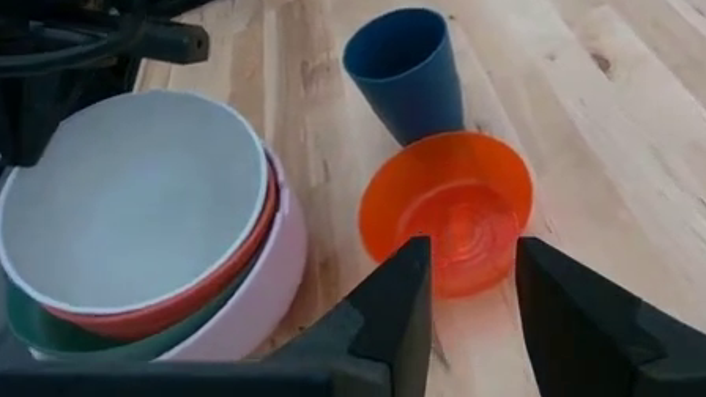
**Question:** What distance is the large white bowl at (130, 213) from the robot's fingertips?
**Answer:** Estimated at 0.33 metres.

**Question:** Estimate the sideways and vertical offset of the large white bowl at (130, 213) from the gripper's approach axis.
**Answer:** Move 0.22 metres to the left and 0.10 metres down.

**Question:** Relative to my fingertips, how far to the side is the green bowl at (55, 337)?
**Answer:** Maybe 0.22 metres to the left.

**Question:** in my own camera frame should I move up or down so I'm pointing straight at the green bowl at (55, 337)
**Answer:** The gripper should go down.

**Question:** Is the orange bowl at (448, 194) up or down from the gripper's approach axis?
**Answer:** In gripper coordinates, pointing straight at the orange bowl at (448, 194) requires the gripper to move down.

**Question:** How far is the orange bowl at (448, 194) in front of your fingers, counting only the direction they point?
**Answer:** About 0.27 metres.

